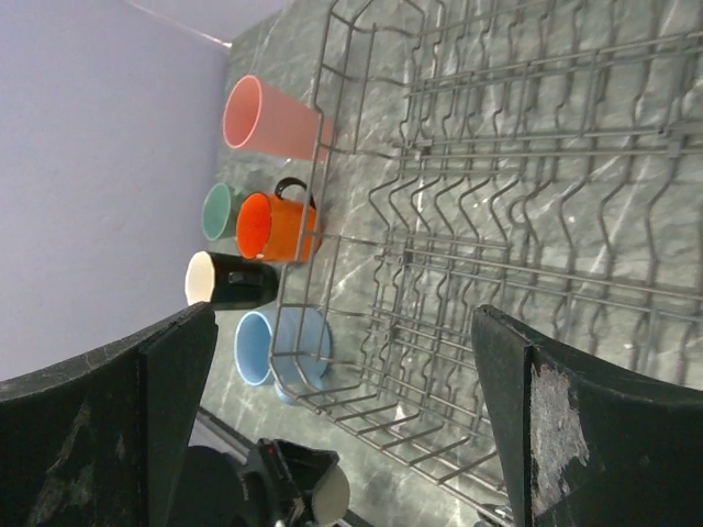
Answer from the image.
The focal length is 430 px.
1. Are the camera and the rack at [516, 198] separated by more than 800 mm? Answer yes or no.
No.
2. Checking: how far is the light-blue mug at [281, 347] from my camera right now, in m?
0.507 m.
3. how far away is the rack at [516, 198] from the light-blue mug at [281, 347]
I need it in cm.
30.6 cm.
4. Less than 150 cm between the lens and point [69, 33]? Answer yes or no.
Yes.
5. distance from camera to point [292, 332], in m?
0.526 m.
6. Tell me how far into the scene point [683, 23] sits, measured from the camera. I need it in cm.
31.6 cm.
